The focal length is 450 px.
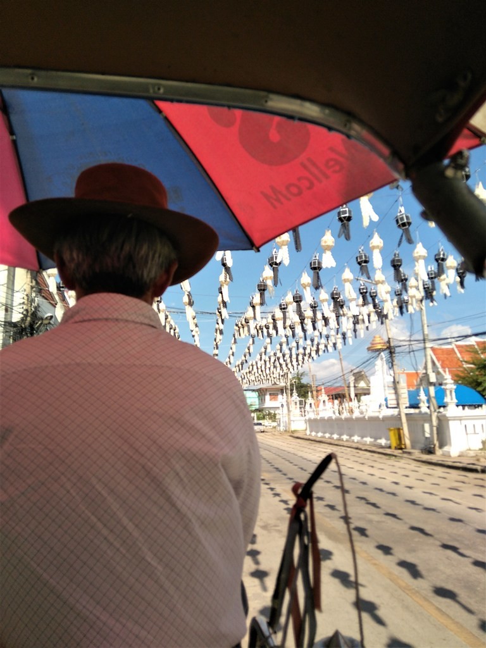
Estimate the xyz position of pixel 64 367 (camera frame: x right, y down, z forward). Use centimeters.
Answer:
(-34, 8, 86)

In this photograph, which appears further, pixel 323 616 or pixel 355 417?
pixel 355 417

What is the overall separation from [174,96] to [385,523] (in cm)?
619

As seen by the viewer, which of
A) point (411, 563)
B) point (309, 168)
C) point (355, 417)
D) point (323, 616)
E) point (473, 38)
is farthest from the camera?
point (355, 417)

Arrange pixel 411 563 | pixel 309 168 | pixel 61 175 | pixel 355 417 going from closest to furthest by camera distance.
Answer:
1. pixel 309 168
2. pixel 61 175
3. pixel 411 563
4. pixel 355 417

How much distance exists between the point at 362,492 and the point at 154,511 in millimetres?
8717

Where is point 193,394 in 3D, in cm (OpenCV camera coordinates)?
(-10, 14, 89)

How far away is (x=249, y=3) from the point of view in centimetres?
111

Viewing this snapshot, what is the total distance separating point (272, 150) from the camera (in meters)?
2.14

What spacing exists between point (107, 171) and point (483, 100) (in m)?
0.92

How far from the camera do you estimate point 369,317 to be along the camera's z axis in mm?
13320

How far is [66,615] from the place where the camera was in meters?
0.76

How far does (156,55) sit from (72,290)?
726 mm

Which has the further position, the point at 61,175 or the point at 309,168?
the point at 61,175

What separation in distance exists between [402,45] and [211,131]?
4.24 ft

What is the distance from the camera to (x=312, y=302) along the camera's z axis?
473 inches

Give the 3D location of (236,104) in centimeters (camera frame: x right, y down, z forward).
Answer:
(-2, -69, 140)

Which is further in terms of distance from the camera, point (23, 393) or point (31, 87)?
point (31, 87)

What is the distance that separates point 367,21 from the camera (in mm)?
1089

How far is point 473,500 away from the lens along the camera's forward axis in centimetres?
782

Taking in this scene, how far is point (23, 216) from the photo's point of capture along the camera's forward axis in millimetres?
1181

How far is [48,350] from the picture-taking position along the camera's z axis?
0.87 m

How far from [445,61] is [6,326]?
1535 centimetres
